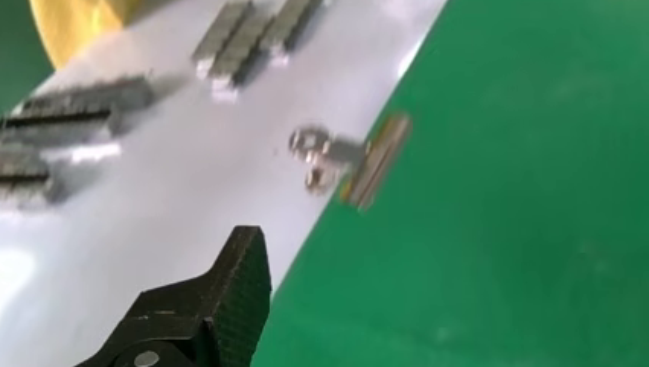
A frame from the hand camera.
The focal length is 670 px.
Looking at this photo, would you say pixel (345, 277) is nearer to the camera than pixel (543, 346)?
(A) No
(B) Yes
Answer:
(A)
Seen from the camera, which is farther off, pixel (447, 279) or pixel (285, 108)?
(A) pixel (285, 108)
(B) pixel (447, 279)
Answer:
(A)
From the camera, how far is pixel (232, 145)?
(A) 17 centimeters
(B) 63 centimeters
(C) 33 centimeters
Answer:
(B)
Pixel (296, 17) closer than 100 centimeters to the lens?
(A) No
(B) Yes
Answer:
(B)
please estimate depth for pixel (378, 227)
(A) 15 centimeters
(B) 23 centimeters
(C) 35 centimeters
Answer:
(C)
